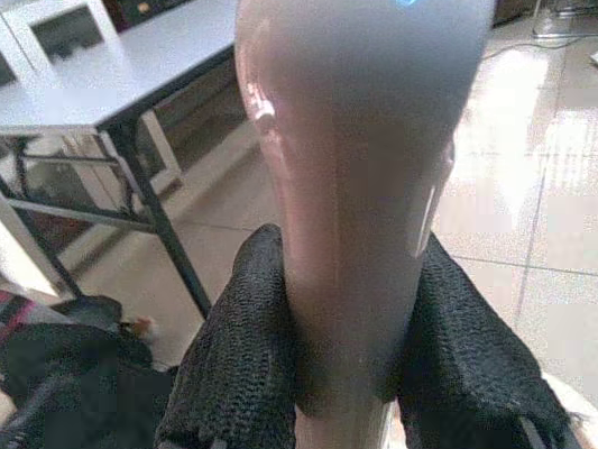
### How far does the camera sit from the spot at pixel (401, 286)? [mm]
62

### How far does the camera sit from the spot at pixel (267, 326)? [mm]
66

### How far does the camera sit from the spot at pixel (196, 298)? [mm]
890

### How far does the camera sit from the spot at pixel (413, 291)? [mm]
66

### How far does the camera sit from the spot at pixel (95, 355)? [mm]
944

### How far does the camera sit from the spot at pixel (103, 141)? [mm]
669

